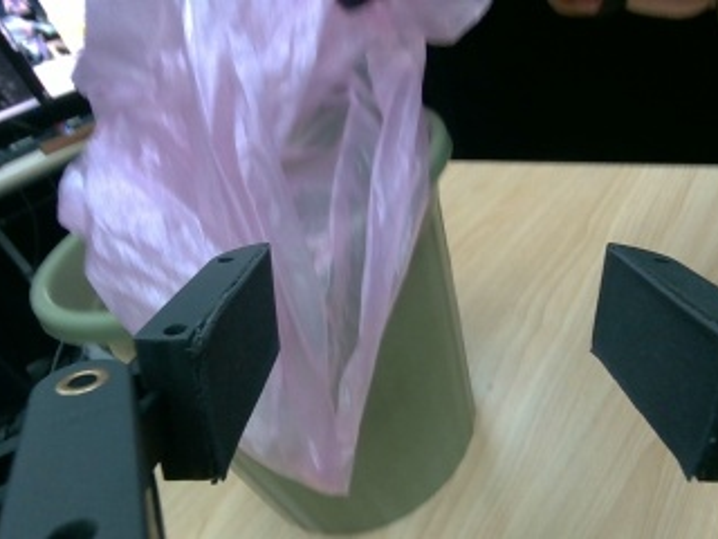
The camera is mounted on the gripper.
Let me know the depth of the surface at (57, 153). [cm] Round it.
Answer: About 138 centimetres
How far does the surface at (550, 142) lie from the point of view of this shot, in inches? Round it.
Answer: About 26 inches
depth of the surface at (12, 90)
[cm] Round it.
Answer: About 163 centimetres
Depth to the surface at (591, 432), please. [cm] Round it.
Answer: About 29 centimetres
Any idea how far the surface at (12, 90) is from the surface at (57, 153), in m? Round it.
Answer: About 0.46 metres
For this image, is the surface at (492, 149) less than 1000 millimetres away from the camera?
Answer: Yes
